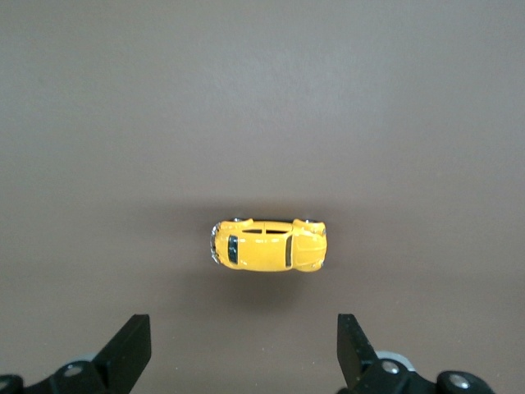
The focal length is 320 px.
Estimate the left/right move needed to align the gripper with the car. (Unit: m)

right 0.013m

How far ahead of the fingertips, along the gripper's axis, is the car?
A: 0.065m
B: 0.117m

B: 0.117m

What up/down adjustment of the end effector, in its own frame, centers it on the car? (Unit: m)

up 0.013m

